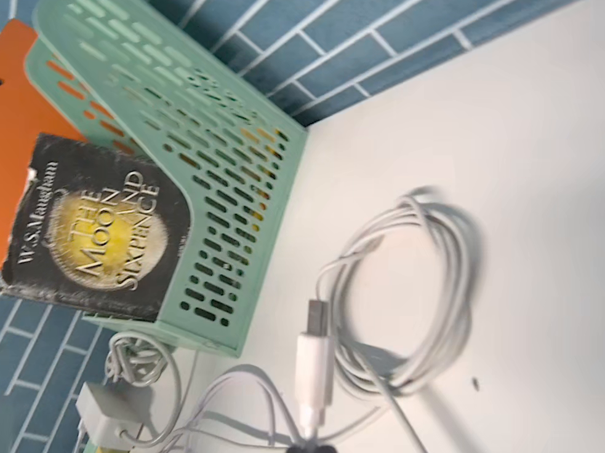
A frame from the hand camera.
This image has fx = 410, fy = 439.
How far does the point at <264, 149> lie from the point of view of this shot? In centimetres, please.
44.7 centimetres
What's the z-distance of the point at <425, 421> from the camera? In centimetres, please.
23.5 centimetres
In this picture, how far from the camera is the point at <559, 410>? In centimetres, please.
18.9 centimetres
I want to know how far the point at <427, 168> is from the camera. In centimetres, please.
32.3 centimetres
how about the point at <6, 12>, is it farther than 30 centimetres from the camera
yep
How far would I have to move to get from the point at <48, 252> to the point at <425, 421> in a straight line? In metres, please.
0.345 metres
